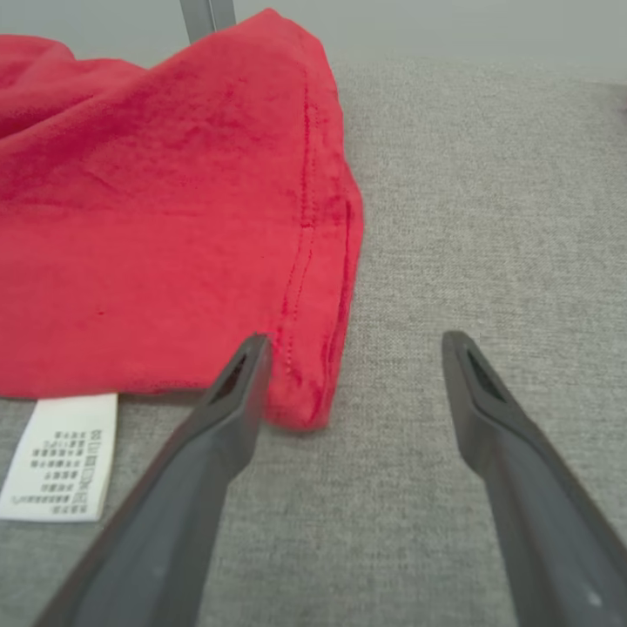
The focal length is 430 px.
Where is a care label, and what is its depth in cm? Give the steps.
Location: (56, 484)
Endpoints: (49, 522), (61, 399)
Size in the image = sqrt((61 - 49)^2 + (522 - 399)^2) = 124 px
Actual size: about 3.2 cm
Distance from the camera = focal length * actual size / size in the image = 430 * 3.2 / 124 = 11.1 cm
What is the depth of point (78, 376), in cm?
12.4
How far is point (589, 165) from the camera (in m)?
0.198
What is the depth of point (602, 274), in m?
0.152
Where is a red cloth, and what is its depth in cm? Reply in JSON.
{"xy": [67, 219], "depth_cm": 16.0}
